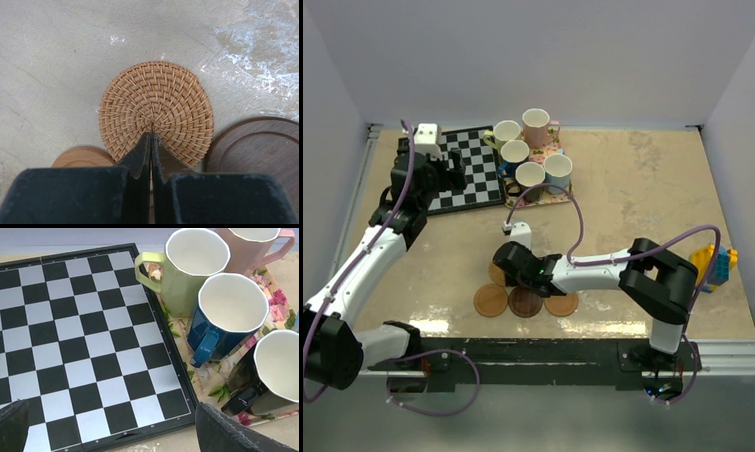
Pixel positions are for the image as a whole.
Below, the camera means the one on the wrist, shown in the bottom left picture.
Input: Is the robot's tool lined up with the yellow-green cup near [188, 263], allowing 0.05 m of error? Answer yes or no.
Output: No
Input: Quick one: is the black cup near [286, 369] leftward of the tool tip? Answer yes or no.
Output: No
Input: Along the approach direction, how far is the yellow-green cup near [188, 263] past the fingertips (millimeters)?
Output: About 284 mm
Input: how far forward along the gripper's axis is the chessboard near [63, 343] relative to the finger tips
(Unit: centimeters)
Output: About 20.8 cm
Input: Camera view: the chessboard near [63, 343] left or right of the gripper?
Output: Left
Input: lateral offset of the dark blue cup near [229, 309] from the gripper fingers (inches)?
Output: 5.4 in to the right
